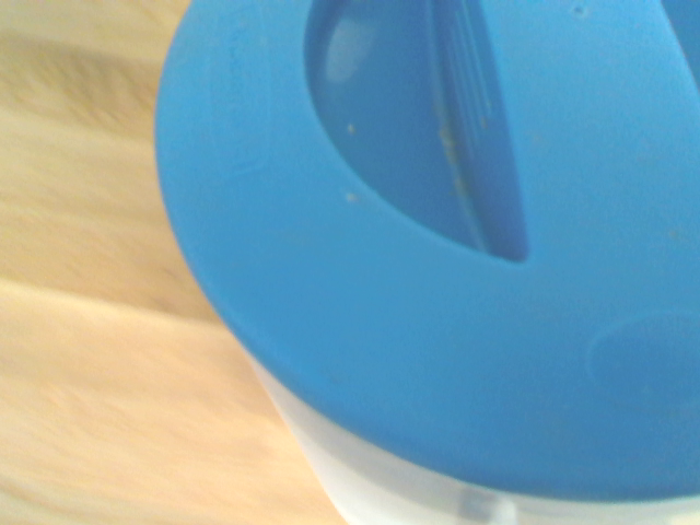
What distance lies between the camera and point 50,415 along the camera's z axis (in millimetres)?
360

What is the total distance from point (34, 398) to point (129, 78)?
19.5 centimetres

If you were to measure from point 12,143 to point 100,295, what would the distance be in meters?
0.106

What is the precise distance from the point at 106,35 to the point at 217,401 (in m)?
0.235

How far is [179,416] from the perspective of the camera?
0.366m

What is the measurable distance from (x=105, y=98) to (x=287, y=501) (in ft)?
0.848

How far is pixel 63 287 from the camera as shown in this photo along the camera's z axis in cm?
37.5

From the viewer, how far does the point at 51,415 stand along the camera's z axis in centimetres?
36.0

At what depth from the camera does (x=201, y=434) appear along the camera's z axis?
36.5 centimetres

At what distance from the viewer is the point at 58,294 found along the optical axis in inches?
14.72

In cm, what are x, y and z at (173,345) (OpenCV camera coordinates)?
(-10.0, 5.0, 37.4)

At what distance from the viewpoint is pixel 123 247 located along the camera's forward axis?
38.1 cm

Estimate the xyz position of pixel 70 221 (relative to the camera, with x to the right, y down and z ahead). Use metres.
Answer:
(-0.160, -0.020, 0.382)

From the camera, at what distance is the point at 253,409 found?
0.371 meters

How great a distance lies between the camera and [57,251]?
1.237 feet

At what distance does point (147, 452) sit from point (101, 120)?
0.640 ft

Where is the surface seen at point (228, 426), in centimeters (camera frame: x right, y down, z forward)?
(-6.8, 9.4, 36.8)

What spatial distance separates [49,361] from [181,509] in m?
0.107
